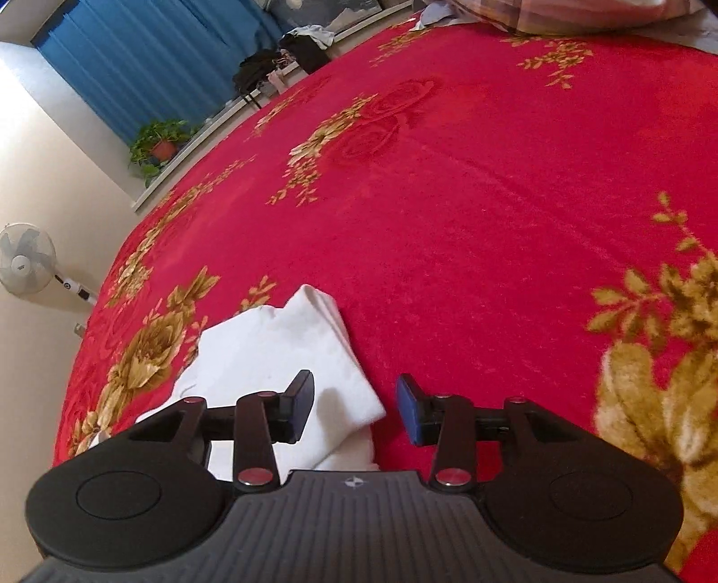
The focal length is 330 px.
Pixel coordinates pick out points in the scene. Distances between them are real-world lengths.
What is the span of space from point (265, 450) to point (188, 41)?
8.398 ft

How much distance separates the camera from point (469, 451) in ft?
0.216

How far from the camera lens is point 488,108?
32.2 cm

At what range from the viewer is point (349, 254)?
0.283 m

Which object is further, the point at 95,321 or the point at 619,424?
the point at 95,321

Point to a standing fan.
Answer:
[25,264]

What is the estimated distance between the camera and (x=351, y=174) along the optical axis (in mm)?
376

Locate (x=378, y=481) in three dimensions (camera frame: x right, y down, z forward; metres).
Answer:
(0.004, 0.034, 0.057)

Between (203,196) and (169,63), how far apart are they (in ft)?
6.052

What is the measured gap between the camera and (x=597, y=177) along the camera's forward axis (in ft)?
0.622

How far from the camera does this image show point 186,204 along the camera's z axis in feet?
2.668

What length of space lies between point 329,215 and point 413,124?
0.175 meters

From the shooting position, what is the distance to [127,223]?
160.0 cm

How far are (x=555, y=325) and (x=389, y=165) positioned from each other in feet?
0.850

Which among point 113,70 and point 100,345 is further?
point 113,70

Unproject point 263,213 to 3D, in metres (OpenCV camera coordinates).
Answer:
(-0.128, -0.121, 0.446)

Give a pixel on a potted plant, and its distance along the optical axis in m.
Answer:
(156, 142), 1.671 m

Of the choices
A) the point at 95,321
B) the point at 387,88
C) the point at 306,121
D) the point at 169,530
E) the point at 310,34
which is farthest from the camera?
the point at 310,34

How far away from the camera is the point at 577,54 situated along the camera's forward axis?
31.3cm
